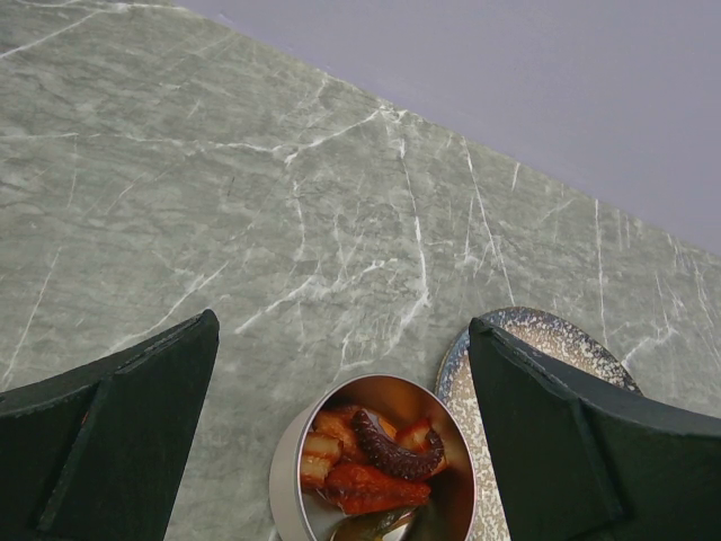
**Question:** Find the distance between the food located at x=368, y=467 and the camera.
**Answer:** 27.1 centimetres

**Question:** Looking at the image, how far left or right of the fingertips is the food located at x=368, y=467?
**Answer:** 1.2 centimetres right

**Question:** how far is the hand from the plate located at x=542, y=329 at the finger tips
**Answer:** 34.6 centimetres

